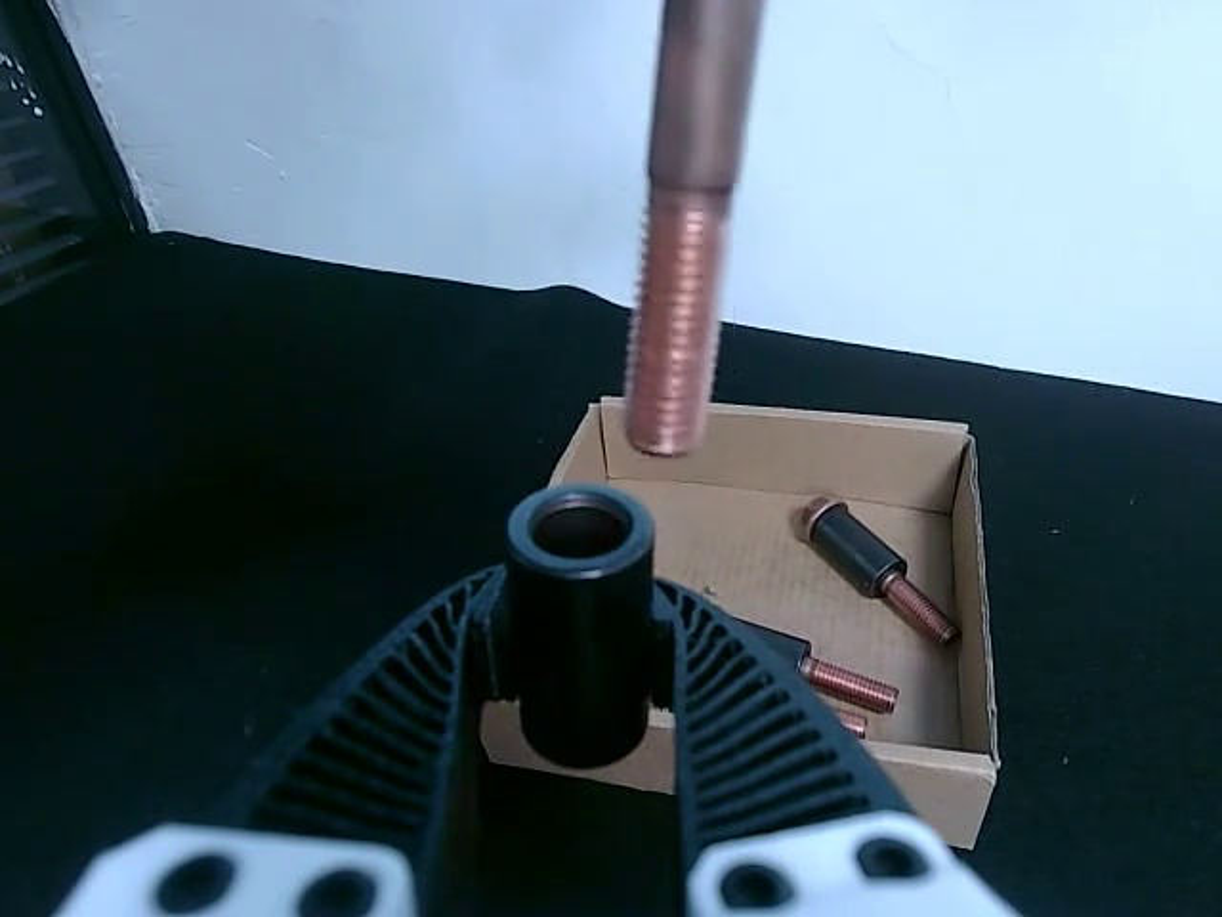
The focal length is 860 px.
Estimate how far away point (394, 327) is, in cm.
50.9
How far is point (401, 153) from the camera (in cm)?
49.5
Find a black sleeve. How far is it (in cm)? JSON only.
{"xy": [579, 640], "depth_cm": 11.5}
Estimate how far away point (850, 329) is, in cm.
44.5
